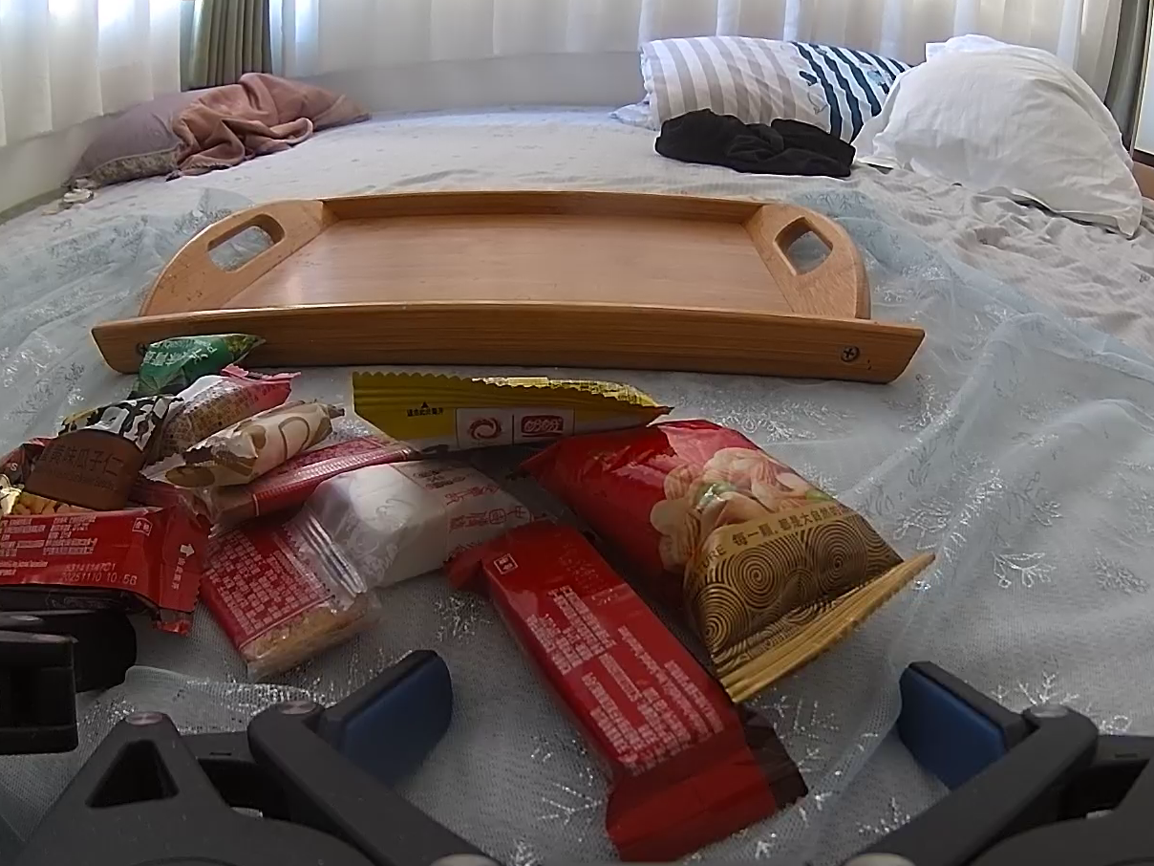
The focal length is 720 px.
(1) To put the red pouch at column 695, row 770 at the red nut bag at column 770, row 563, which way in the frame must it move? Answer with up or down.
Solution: up
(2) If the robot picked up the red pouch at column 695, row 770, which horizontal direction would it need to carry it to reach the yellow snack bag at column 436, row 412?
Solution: left
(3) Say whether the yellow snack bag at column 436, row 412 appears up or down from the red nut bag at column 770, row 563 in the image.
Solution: up
